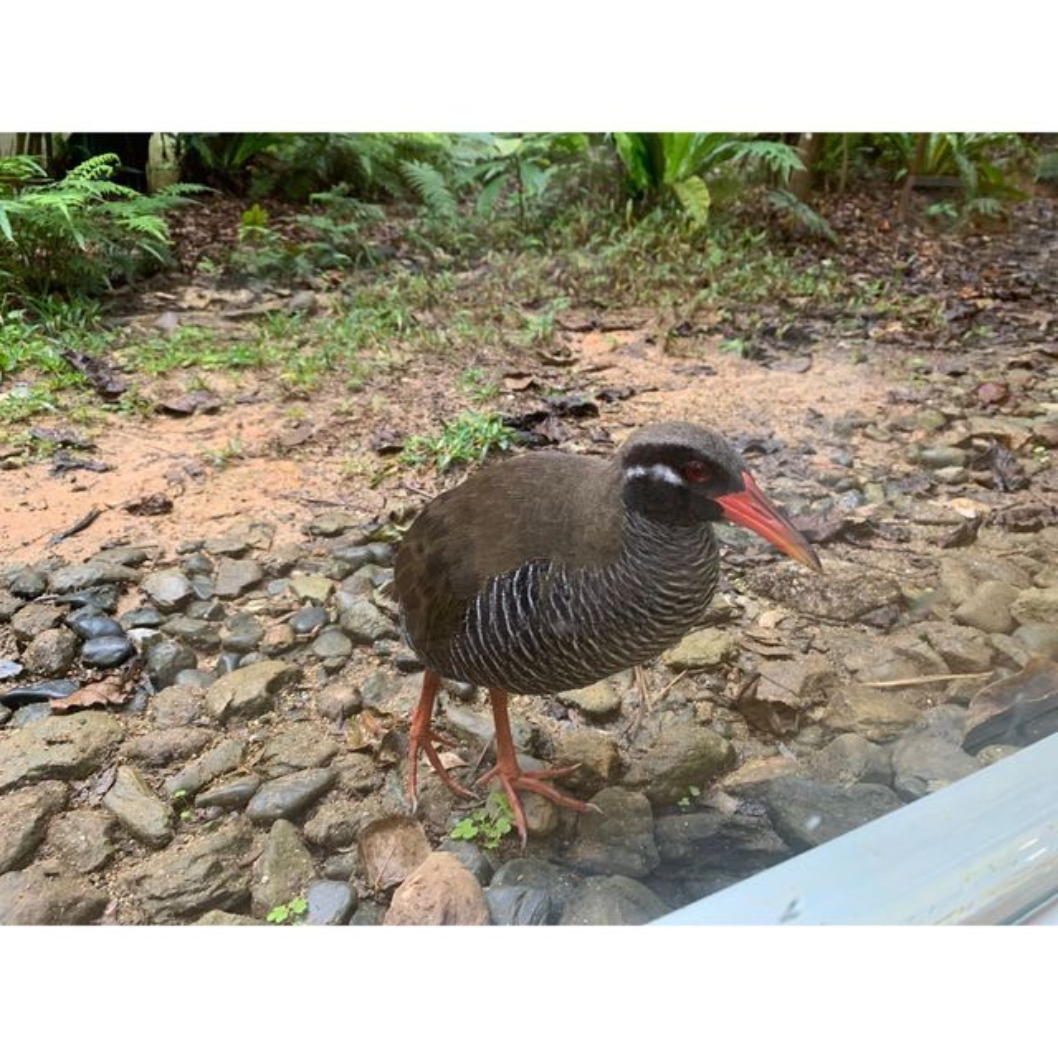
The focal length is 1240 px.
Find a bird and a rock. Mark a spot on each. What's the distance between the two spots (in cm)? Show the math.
Bird: pixel (569, 577), depth ≈ 57.0 cm
Rock: pixel (824, 809), depth ≈ 56.5 cm
Gap in the image plane ≈ 15.7 cm
Depth gap = 57.0 - 56.5 = 0.5 cm
Straight-line distance = √(gap in the image plane² + depth gap²) = √(15.7² + 0.5²) = 15.7 cm
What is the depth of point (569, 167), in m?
0.747
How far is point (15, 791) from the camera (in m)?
0.541
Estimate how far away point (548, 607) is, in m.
0.569
